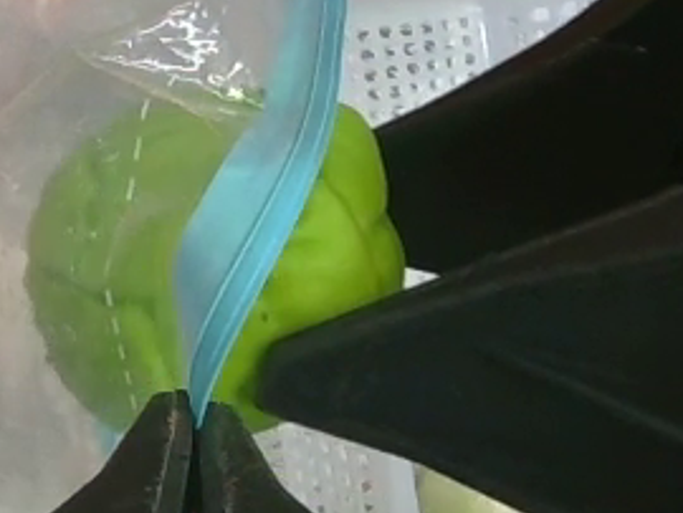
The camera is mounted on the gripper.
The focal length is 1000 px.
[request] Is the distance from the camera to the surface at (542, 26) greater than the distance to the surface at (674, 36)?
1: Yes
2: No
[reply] 1
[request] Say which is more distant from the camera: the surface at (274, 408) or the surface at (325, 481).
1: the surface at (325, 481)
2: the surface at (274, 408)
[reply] 1
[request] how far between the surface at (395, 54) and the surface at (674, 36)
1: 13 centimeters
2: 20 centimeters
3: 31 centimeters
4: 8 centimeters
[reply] 3
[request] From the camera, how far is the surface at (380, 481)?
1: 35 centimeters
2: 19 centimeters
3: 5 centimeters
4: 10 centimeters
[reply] 1
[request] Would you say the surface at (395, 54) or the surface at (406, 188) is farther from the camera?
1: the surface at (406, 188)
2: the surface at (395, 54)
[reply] 2
